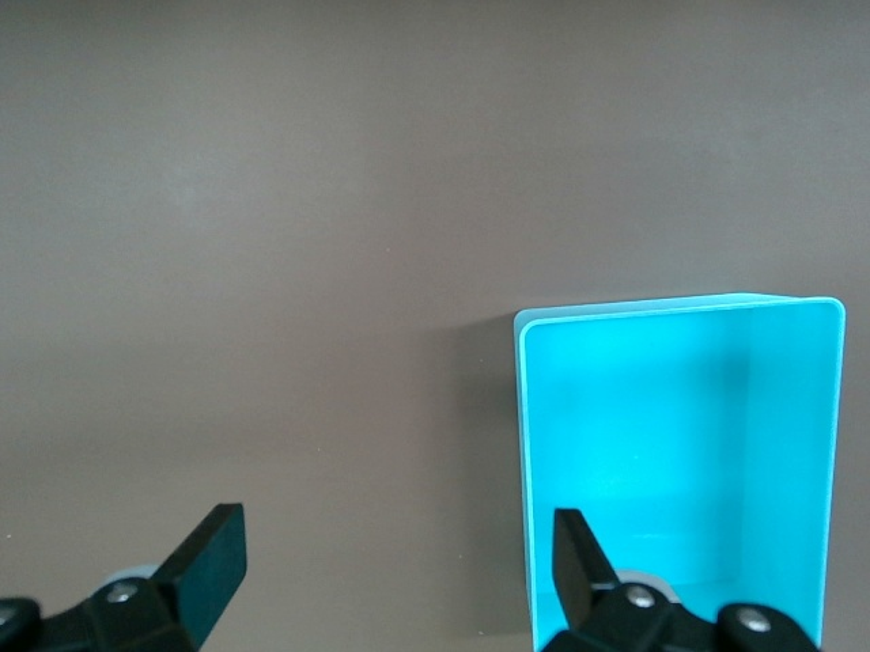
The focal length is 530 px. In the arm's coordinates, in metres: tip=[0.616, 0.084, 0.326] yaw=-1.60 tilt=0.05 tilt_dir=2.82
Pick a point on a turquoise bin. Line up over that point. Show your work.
Turquoise bin: at (677, 417)
Going straight down, the gripper lands at: (428, 333)
Offset right in the picture ~ 0.241 m
Offset up in the picture ~ -0.085 m
Picture right, in the arm's axes = (cos(yaw), sin(yaw)) = (cos(-1.60), sin(-1.60)) = (-0.029, -1.000)
Picture up, in the arm's axes = (-sin(yaw), cos(yaw)) = (1.000, -0.029)
Move = offset right * picture right + offset up * picture up = 0.241 * (-0.029, -1.000) + (-0.085) * (1.000, -0.029) = (-0.092, -0.239) m
Target = tip + move = (0.616, 0.084) + (-0.092, -0.239) = (0.524, -0.155) m
Length of the move = sqrt((-0.092)**2 + (-0.239)**2) = 0.256 m
Lined up to begin with (within 0.02 m)? 0.256 >= 0.02, so no
